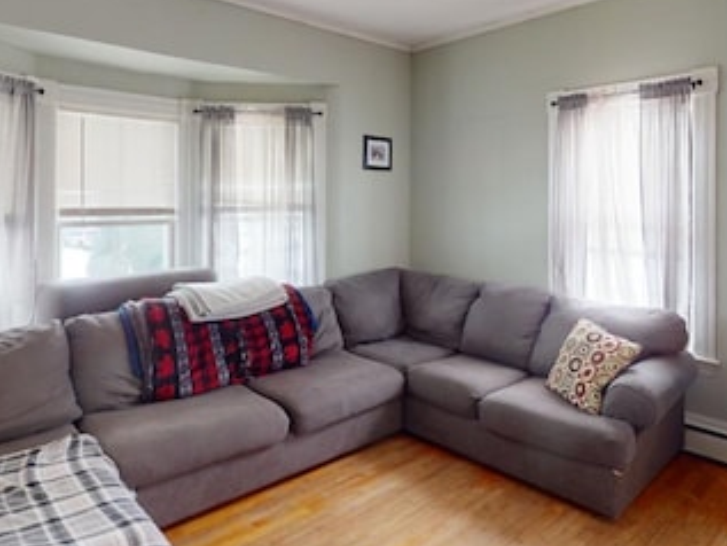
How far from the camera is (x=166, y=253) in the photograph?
3.96 metres

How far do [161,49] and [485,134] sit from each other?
85.2 inches

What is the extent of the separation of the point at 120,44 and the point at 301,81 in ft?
3.97

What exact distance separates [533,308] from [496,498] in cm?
116

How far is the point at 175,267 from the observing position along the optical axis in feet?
13.1

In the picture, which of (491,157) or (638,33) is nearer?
(638,33)

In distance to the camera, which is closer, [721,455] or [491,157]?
[721,455]

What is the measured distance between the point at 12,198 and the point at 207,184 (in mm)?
1173

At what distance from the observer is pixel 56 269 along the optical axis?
3.43m

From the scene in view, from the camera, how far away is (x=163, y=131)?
388 centimetres

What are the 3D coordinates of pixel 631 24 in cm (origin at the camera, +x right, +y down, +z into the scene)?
(155, -143, 310)

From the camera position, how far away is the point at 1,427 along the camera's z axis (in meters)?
2.34

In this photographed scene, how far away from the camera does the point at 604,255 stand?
334cm

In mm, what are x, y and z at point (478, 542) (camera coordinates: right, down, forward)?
(481, 1102, 2351)

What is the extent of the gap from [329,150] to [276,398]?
1963 millimetres

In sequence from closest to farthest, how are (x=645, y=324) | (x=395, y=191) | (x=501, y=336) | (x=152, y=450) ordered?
(x=152, y=450) → (x=645, y=324) → (x=501, y=336) → (x=395, y=191)

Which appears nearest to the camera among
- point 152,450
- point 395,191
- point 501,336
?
point 152,450

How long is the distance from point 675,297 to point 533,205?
1075 mm

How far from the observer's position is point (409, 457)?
3141 millimetres

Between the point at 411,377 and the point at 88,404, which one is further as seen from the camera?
the point at 411,377

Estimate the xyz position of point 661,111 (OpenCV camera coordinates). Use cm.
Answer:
(165, -89, 299)

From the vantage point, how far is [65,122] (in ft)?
11.4

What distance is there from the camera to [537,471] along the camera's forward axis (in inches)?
106
